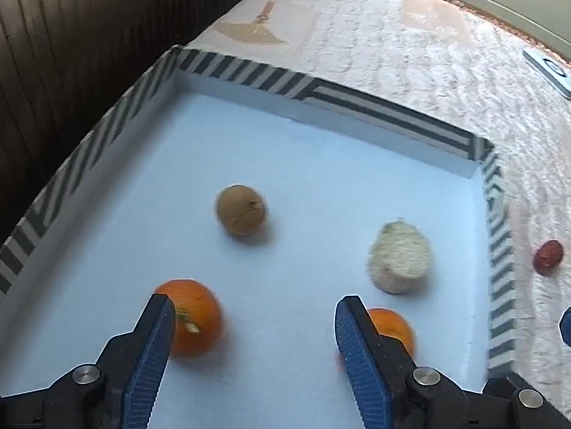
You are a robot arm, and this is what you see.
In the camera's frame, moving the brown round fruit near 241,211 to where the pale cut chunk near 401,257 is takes 77 mm to the right, 22 mm down and 7 mm back.
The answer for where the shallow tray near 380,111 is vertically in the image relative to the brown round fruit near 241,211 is up.
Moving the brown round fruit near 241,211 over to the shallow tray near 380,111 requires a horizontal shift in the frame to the right.
